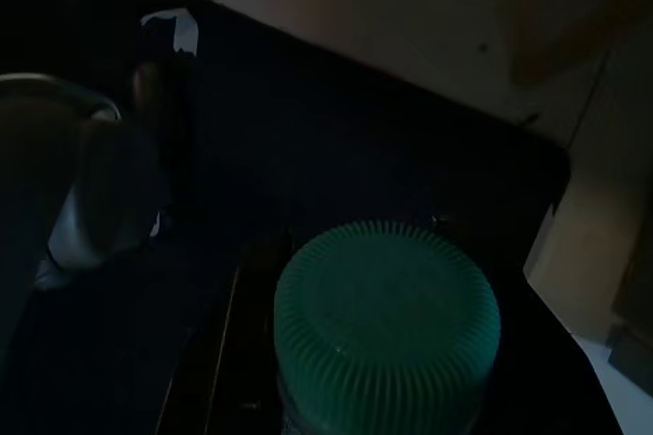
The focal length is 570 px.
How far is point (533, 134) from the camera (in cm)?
64.4
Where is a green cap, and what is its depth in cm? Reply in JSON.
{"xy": [385, 339], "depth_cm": 6.3}
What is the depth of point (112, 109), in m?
0.320
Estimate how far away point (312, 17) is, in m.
0.616
